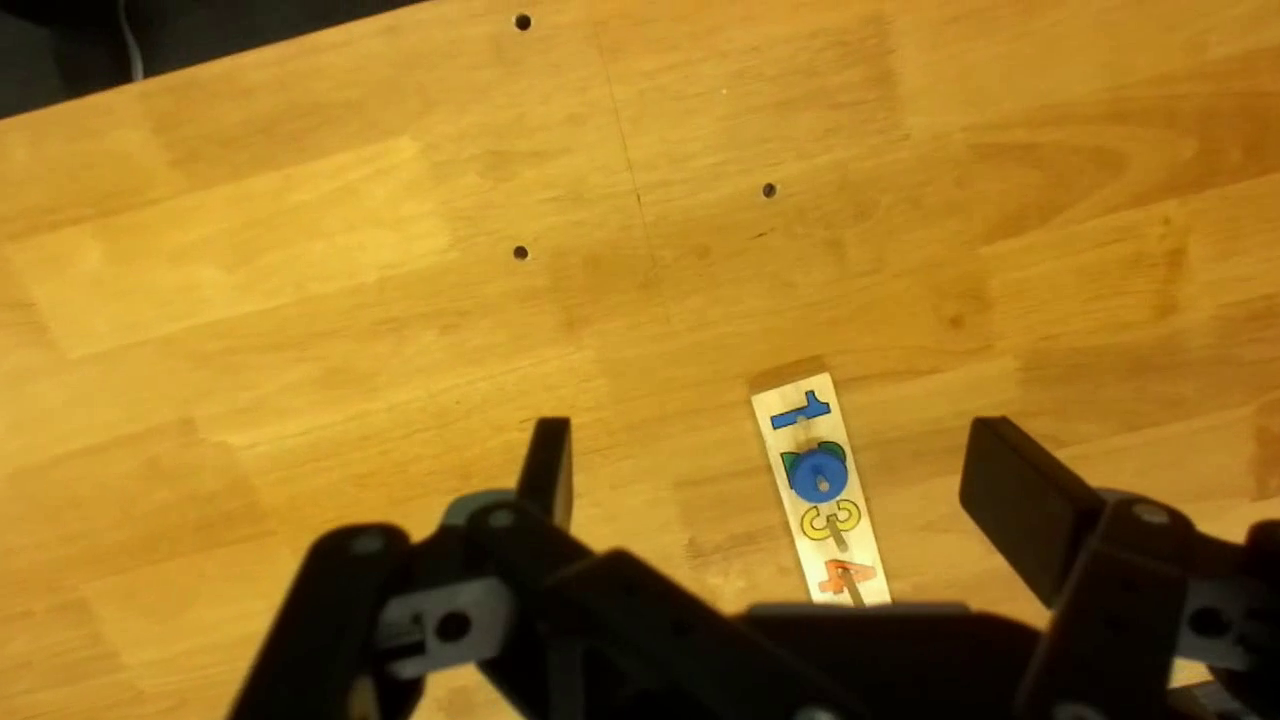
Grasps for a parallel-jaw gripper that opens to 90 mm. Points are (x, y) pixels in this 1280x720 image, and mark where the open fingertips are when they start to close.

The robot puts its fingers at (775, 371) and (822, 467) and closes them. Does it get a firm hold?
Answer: No

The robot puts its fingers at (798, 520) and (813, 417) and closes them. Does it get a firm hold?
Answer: Yes

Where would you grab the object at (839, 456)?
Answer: [[800, 421], [848, 511]]

